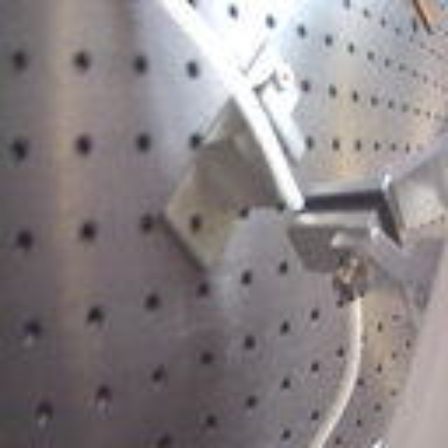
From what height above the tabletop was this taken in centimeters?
It's 13.6cm up.
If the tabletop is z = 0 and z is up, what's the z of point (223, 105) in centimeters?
Its height is 0.0cm.
